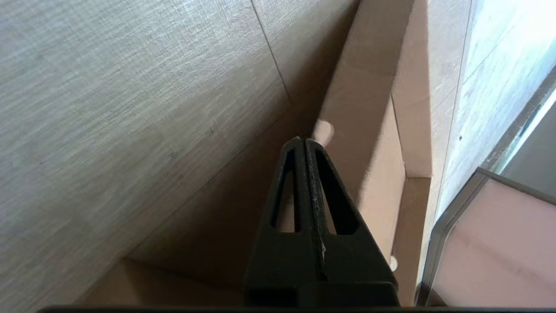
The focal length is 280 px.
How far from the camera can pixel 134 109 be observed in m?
0.159

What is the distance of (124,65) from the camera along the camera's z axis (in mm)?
147

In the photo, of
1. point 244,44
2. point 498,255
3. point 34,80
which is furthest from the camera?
point 498,255

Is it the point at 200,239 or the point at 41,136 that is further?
the point at 200,239

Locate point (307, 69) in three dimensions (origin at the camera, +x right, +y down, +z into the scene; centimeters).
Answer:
(2.5, -7.8, 24.2)

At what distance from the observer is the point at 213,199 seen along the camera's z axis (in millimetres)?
228

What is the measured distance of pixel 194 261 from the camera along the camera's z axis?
0.789 ft

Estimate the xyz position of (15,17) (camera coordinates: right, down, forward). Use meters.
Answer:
(-0.107, -0.058, 0.115)

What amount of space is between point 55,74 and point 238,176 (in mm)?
138

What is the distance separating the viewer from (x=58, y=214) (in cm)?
15.3

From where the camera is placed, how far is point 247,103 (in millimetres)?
214

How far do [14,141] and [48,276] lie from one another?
8.3 cm

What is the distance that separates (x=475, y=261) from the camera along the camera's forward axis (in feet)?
3.227

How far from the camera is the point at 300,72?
0.239 meters

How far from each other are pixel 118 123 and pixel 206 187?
81 mm

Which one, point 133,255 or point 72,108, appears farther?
point 133,255

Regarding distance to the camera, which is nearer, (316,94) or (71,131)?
(71,131)

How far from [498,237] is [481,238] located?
0.173 ft

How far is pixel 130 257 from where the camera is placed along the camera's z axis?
0.640 feet

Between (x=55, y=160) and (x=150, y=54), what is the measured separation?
0.074 metres

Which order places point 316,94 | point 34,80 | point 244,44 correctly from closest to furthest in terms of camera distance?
point 34,80 → point 244,44 → point 316,94

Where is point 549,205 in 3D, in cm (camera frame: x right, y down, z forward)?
(102.3, 17.1, 105.0)

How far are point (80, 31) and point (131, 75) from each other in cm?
2.9
